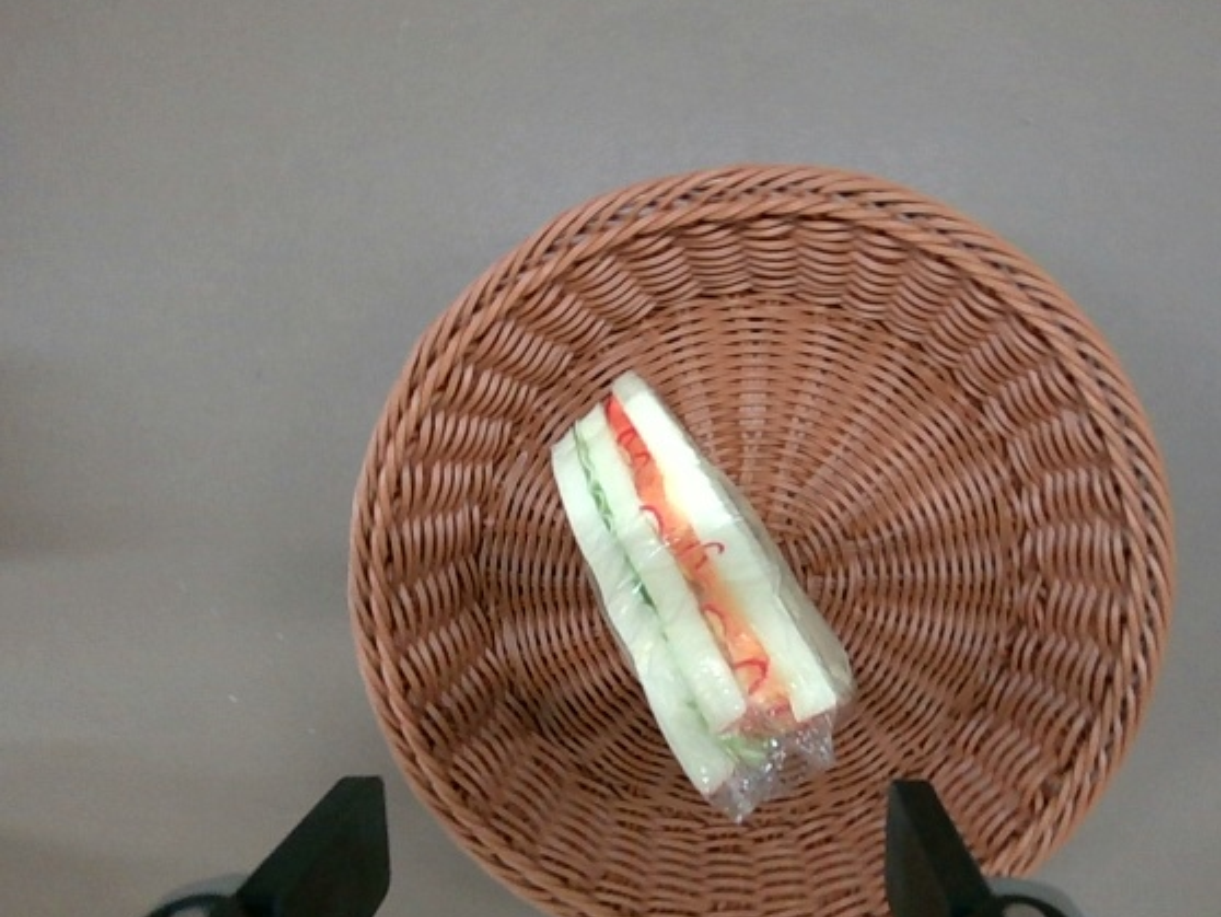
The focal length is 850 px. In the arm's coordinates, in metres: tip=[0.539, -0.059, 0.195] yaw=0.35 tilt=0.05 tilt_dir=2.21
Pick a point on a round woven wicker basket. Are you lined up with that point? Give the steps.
Round woven wicker basket: at (963, 379)
Spot straight below the gripper: (666, 671)
Gap right in the image ≈ 0.111 m
Gap up in the image ≈ 0.085 m
Image right, in the arm's axes = (cos(yaw), sin(yaw)) = (cos(0.35), sin(0.35)) = (0.939, 0.343)
Image up, in the arm's axes = (-sin(yaw), cos(yaw)) = (-0.343, 0.939)
Move = gap right · image right + gap up · image up = 0.111 · (0.939, 0.343) + 0.085 · (-0.343, 0.939) = (0.075, 0.118) m
New position = tip + move = (0.539, -0.059) + (0.075, 0.118) = (0.614, 0.059) m
Distance to move = √(0.075² + 0.118²) = 0.140 m
Lined up (within 0.02 m)? 0.140 ≥ 0.02, so no
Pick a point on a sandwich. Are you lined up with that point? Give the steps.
Sandwich: at (696, 602)
Spot straight below the gripper: (666, 671)
Gap right in the image ≈ 0.009 m
Gap up in the image ≈ 0.018 m
Image right, in the arm's axes = (cos(yaw), sin(yaw)) = (cos(0.35), sin(0.35)) = (0.939, 0.343)
Image up, in the arm's axes = (-sin(yaw), cos(yaw)) = (-0.343, 0.939)
Move = gap right · image right + gap up · image up = 0.009 · (0.939, 0.343) + 0.018 · (-0.343, 0.939) = (0.002, 0.020) m
New position = tip + move = (0.539, -0.059) + (0.002, 0.020) = (0.541, -0.039) m
Distance to move = √(0.002² + 0.020²) = 0.02010 m
Lined up (within 0.02 m)? 0.02010 ≥ 0.02, so no
